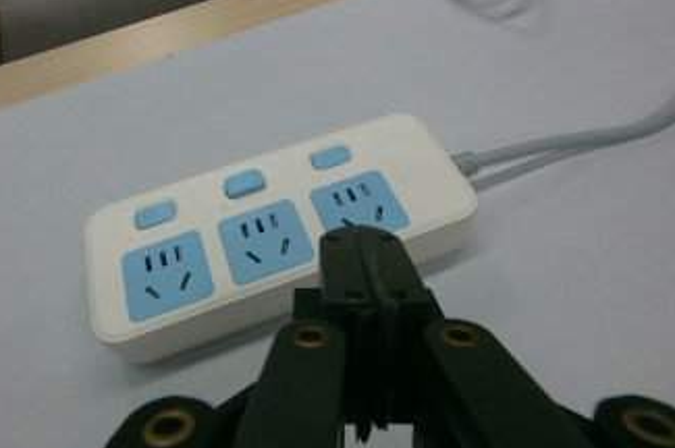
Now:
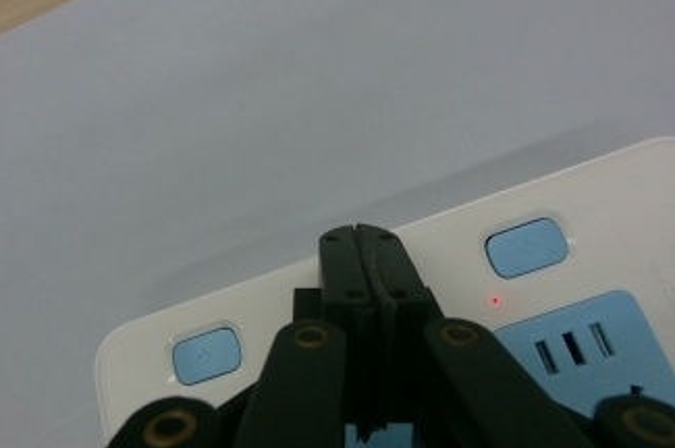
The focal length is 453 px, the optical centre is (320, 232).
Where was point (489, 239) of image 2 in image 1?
[312, 155]
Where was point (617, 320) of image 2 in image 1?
[372, 181]
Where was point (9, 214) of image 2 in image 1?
[25, 188]
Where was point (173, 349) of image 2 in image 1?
[135, 216]
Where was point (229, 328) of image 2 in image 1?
[171, 201]
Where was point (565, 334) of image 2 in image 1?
[347, 189]
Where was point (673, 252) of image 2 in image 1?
[399, 154]
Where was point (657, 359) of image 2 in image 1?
[390, 195]
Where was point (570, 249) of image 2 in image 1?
[352, 157]
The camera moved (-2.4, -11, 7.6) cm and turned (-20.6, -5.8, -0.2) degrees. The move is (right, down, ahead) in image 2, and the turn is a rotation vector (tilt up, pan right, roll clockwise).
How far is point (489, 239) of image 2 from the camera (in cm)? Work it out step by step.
Same point in image 1: (312, 155)
Lens distortion: small
Corrected for the turn = (312, 155) rotated by (20.6, 5.8, 0.2) degrees = (361, -33)
Disparity in y = -33 - 239 = -272 px
Pixels from centre = -33 - 232 = -265 px
Depth = (focal length * move down - pixels from centre * move ahead) / disparity = (453 * (-11) - (-265) * 7.6) / (-272) = (-4983 - (-2014)) / (-272) = -2969 / (-272) = 10.9 cm
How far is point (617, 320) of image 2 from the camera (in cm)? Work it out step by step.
Same point in image 1: (372, 181)
Lens distortion: small
Corrected for the turn = (372, 181) rotated by (20.6, 5.8, 0.2) degrees = (429, -2)
Disparity in y = -2 - 320 = -322 px
Pixels from centre = -2 - 232 = -234 px
Depth = (focal length * move down - pixels from centre * move ahead) / disparity = (453 * (-11) - (-234) * 7.6) / (-322) = (-4983 - (-1778.4)) / (-322) = -3204.6 / (-322) = 10.0 cm
